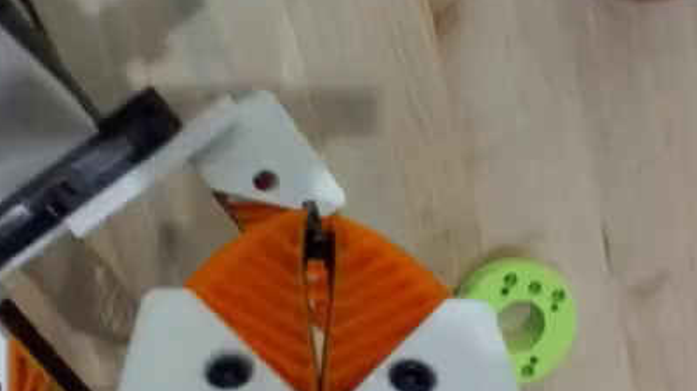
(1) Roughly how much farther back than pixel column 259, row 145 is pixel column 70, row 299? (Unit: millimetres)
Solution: 176 mm.
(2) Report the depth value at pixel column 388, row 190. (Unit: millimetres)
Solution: 440 mm.
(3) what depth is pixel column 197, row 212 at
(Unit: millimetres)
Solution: 414 mm.
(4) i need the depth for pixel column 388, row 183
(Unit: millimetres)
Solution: 439 mm.
